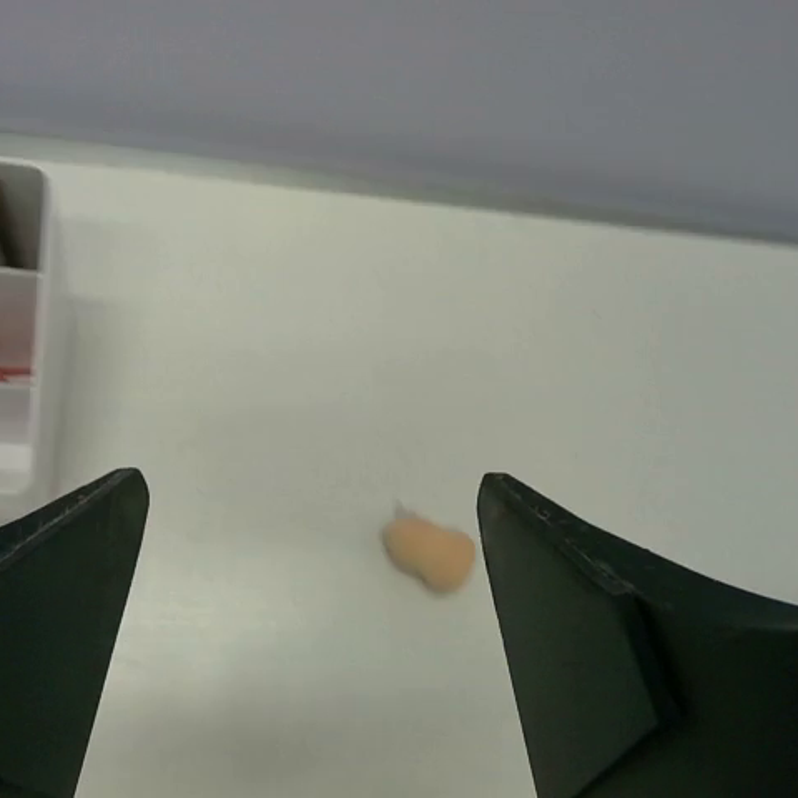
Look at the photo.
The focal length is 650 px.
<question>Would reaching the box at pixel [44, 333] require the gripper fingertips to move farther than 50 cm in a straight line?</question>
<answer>No.</answer>
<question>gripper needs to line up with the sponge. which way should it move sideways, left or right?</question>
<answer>Right.</answer>
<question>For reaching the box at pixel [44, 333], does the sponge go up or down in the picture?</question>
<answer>Up.</answer>
